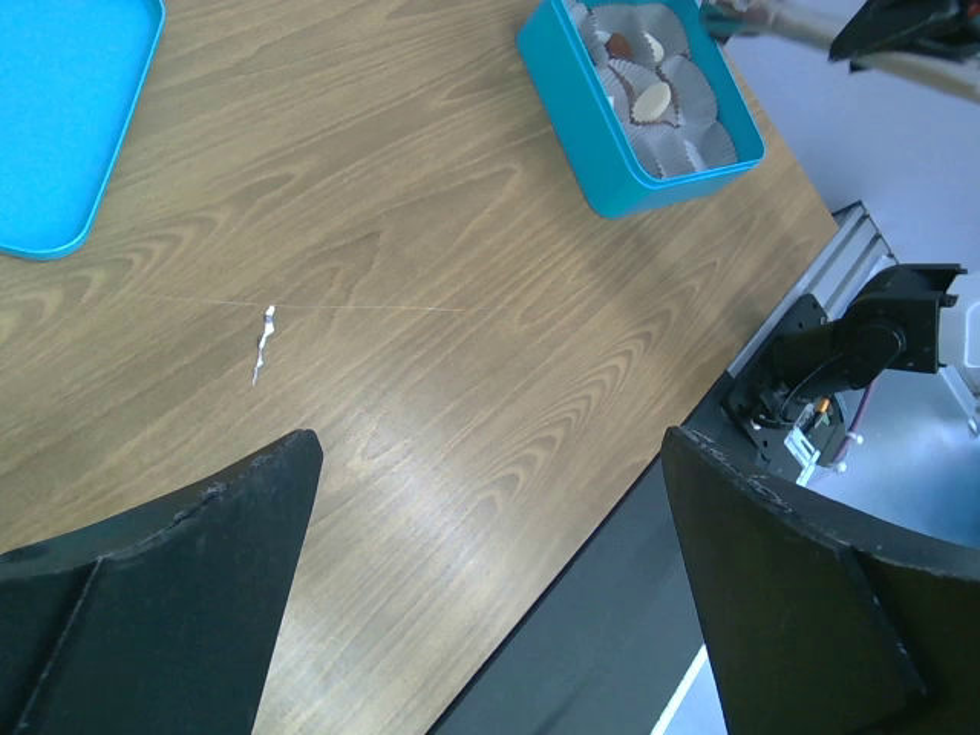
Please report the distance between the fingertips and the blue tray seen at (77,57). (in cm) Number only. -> 34.3
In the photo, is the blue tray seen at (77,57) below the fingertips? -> no
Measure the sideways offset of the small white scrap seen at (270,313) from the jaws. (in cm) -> left 12.6
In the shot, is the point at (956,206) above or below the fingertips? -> above
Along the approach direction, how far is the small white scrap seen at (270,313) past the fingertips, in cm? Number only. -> 16.2
